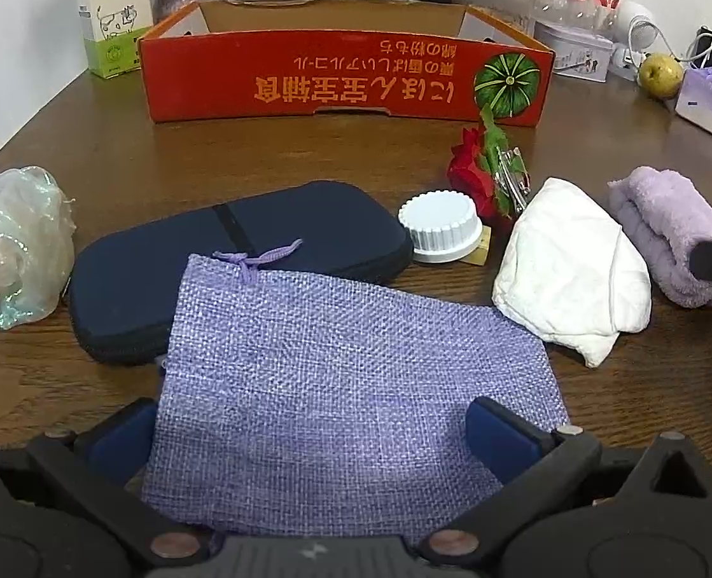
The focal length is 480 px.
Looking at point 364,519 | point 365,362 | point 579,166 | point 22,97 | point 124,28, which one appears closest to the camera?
point 364,519

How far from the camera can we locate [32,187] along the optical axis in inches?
6.48

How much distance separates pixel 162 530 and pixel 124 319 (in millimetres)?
111

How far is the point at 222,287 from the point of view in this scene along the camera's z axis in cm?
16.0

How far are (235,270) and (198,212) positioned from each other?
49 millimetres

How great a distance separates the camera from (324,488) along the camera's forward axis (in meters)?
0.13

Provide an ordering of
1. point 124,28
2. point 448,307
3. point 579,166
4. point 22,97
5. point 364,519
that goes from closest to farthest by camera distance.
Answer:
point 364,519 → point 448,307 → point 579,166 → point 124,28 → point 22,97

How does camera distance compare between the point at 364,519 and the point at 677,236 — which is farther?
the point at 677,236

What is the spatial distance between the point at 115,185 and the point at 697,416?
13.49 inches

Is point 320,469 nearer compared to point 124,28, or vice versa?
point 320,469

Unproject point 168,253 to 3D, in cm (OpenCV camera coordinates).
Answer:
(-7.4, -1.4, 17.7)

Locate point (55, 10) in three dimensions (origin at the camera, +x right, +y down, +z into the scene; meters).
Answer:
(-0.434, -0.418, 0.509)

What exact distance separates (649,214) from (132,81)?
487 mm

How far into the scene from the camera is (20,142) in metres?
0.33

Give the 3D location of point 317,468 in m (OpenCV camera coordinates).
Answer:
(-0.011, 0.053, 0.135)

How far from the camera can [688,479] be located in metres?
0.07

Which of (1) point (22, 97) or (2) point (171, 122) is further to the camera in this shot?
(1) point (22, 97)

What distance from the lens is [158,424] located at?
0.13 metres

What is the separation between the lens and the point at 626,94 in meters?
0.54

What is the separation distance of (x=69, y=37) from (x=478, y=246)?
682 millimetres

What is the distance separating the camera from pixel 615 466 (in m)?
0.09

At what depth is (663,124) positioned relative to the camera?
1.536 ft

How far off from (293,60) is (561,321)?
10.27 inches
